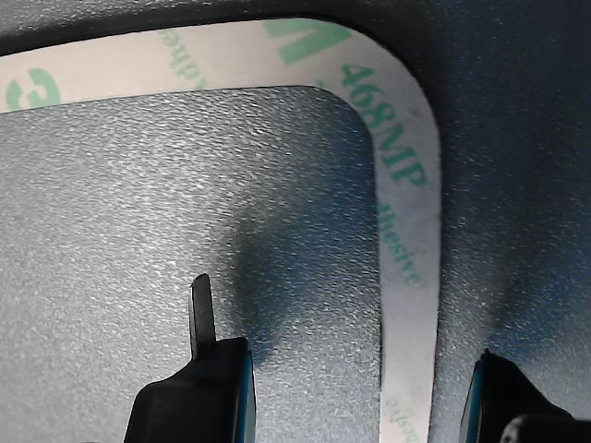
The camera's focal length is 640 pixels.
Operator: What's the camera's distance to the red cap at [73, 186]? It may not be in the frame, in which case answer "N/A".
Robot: N/A
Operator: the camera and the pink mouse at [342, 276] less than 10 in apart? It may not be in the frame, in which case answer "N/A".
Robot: N/A
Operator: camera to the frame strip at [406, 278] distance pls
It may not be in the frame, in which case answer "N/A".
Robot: I'd say 4.5 in.
